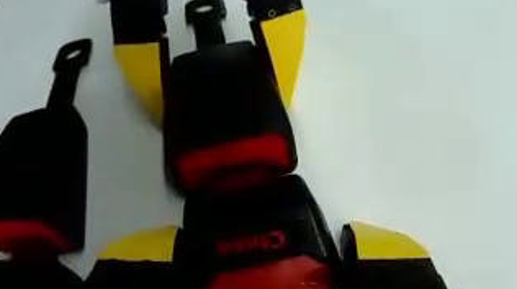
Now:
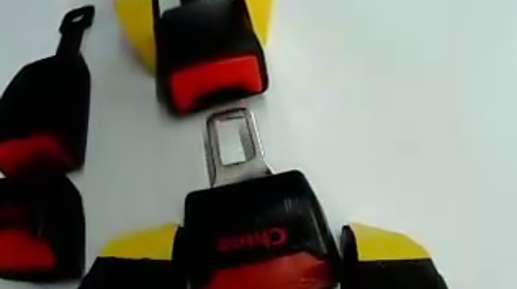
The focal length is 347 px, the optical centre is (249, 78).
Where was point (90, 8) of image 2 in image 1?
[88, 43]
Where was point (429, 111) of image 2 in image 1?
[477, 175]
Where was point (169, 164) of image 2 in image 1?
hidden
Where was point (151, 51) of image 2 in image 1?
[158, 106]
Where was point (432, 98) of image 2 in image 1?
[480, 158]
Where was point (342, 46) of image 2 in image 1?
[380, 95]
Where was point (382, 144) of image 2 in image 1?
[427, 219]
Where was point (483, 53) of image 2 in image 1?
out of view
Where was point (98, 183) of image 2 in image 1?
hidden
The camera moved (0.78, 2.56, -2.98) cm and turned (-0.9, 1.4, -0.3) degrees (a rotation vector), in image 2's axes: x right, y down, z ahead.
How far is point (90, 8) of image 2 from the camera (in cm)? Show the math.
Match in image 1: (88, 43)
Lens distortion: too large to triangulate
Depth ≈ 25.4 cm
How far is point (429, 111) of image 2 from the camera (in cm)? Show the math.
Match in image 1: (477, 175)
Lens distortion: too large to triangulate
Depth ≈ 16.2 cm
